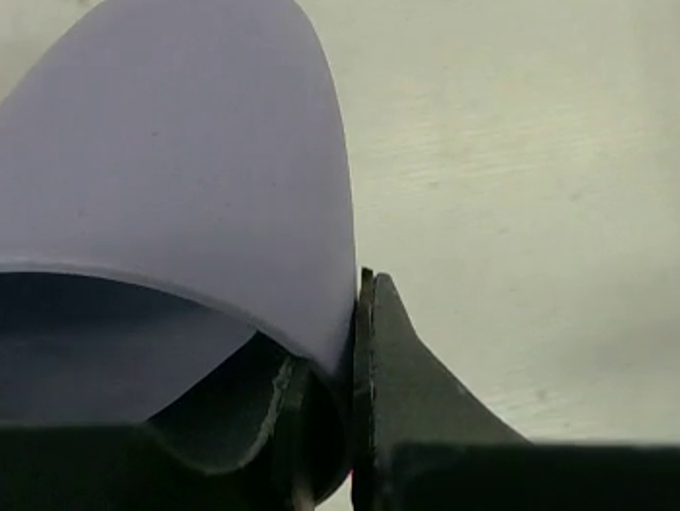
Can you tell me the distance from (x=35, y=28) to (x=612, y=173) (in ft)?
1.022

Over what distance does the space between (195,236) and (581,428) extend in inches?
13.43

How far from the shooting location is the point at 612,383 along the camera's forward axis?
15.63 inches

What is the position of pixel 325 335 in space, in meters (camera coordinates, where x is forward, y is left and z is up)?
(0.111, 0.002, -0.011)

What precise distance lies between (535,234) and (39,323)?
0.965 feet

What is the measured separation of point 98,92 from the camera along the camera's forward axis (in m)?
0.119

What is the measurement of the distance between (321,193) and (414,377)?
4.7 cm

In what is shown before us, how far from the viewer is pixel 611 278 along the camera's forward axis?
39.7 centimetres

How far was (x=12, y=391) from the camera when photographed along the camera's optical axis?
0.146 metres

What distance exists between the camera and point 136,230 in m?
0.100

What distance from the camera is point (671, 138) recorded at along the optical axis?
1.308 feet

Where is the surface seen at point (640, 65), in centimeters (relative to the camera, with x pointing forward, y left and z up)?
(39.8, -16.4, 10.4)

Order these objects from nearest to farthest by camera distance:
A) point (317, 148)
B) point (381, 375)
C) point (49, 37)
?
1. point (381, 375)
2. point (317, 148)
3. point (49, 37)

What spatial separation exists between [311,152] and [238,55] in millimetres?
22

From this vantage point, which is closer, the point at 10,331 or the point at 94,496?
the point at 94,496

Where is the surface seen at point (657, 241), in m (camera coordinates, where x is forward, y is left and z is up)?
(0.398, -0.171, 0.007)

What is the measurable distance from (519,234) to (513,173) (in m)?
0.032

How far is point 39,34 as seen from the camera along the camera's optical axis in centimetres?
38.8

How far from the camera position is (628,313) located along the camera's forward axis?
397 millimetres

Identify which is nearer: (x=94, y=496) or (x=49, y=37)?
(x=94, y=496)

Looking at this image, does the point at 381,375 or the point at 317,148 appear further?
the point at 317,148

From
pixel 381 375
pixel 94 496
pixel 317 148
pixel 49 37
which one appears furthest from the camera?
pixel 49 37

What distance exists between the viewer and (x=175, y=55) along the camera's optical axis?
129 mm
